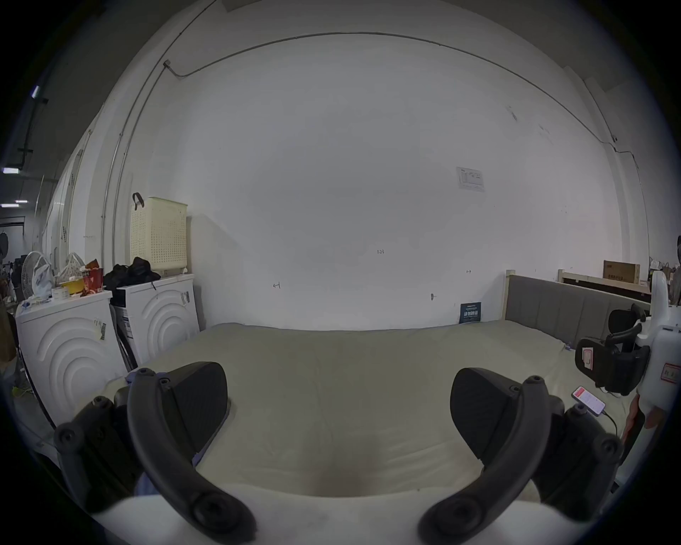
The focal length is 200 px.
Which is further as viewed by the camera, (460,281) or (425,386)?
(460,281)

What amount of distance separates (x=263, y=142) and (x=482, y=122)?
1690 millimetres

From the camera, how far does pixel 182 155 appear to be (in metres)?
1.139

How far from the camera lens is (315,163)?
112.9 centimetres

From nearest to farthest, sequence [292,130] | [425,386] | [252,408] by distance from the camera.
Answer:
[252,408] < [425,386] < [292,130]

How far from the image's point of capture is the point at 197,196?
1175 millimetres

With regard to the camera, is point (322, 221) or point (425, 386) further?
point (322, 221)

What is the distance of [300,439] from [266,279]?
0.980 m

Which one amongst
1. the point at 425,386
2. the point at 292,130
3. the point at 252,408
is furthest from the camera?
the point at 292,130

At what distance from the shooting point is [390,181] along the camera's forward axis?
3.683 feet

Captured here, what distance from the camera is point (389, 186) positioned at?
1126 millimetres

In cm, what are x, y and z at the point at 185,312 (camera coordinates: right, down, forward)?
(-98.1, 24.5, 100.9)

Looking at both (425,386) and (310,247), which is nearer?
(425,386)

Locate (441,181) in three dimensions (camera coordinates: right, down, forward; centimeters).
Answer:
(65.0, -59.5, 110.5)

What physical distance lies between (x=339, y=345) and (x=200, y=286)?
3.583ft

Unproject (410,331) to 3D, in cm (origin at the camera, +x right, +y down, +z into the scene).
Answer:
(40.4, 33.7, 108.7)

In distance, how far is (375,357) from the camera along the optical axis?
815 millimetres

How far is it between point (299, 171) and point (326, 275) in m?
0.671

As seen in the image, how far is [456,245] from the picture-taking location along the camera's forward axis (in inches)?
44.83

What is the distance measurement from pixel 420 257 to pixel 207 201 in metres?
1.500

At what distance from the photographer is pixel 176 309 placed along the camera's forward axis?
36.27 inches

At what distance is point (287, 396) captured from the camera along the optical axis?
1.781ft

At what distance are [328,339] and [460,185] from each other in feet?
4.178
